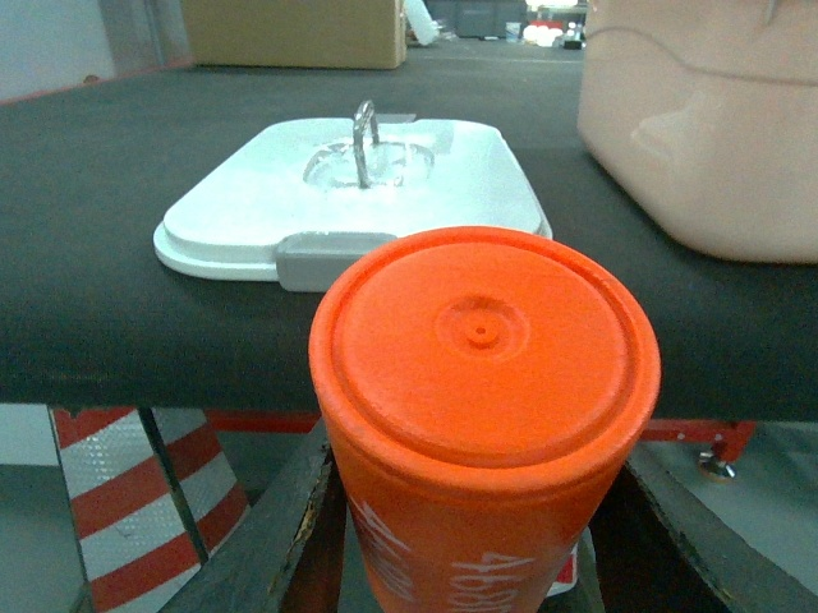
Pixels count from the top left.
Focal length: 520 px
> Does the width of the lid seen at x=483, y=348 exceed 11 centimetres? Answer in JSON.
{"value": false}
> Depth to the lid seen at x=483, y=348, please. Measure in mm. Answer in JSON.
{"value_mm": 67}
